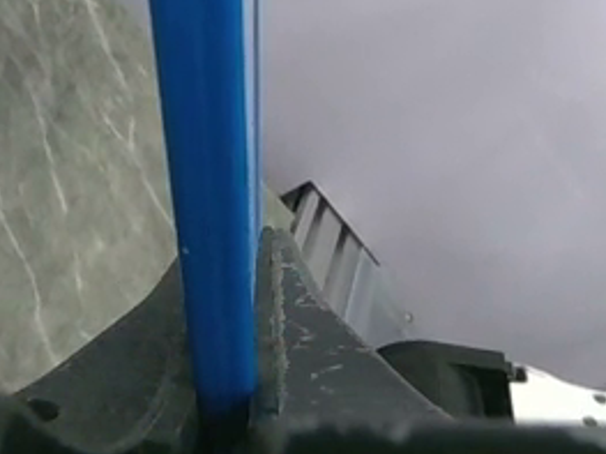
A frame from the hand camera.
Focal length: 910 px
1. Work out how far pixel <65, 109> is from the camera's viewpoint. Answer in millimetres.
513 millimeters
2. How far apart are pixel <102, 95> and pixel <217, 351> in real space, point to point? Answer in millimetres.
488 millimeters
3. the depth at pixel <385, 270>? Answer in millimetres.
751 millimeters
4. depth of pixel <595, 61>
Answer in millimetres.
616 millimeters
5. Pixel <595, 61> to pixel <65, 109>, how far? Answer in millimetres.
357 millimeters
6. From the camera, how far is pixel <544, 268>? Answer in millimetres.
727 millimeters
